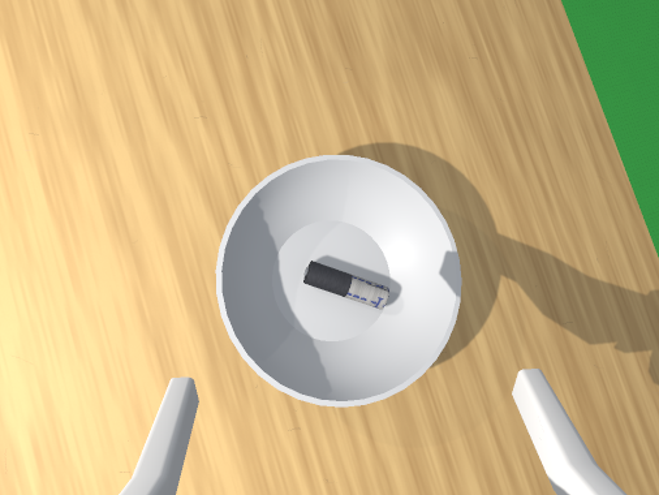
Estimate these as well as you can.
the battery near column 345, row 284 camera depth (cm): 27.8
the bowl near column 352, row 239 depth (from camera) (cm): 29.7
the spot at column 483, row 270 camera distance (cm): 31.7
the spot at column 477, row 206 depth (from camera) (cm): 32.2
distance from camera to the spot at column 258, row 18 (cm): 30.8
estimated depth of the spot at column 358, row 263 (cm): 29.6
